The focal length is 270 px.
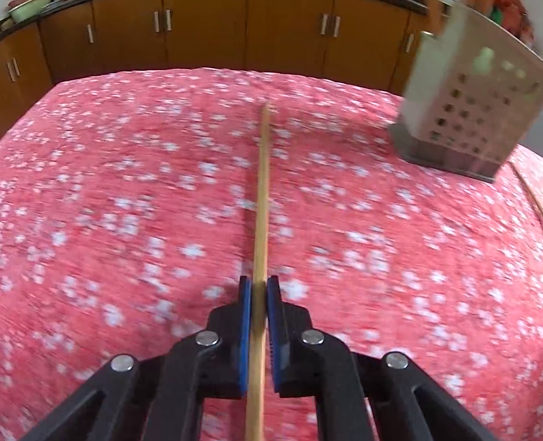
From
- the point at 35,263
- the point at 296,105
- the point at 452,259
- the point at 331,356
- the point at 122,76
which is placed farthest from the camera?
the point at 122,76

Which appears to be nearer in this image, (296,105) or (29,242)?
(29,242)

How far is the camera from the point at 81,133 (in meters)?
0.199

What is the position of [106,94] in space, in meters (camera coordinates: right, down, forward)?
(-0.185, -0.143, 0.245)

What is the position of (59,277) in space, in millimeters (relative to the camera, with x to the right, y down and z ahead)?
(-120, 33, 119)

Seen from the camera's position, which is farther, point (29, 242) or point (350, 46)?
point (350, 46)

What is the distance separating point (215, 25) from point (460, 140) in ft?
3.985

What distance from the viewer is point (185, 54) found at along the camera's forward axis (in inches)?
43.23

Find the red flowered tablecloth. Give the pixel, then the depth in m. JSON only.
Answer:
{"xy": [81, 240], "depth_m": 0.136}

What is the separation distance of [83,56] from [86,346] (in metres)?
1.576

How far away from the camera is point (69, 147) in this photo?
7.37 inches

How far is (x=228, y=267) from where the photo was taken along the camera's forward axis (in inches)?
5.44

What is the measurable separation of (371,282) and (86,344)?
0.152 meters

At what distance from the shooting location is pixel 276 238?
0.153 metres

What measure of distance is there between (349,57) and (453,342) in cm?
135.0

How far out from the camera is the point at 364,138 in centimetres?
22.6

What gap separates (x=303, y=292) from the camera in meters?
0.134

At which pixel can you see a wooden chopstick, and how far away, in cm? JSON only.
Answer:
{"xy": [261, 195], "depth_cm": 16.5}

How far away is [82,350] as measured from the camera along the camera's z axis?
0.099 metres
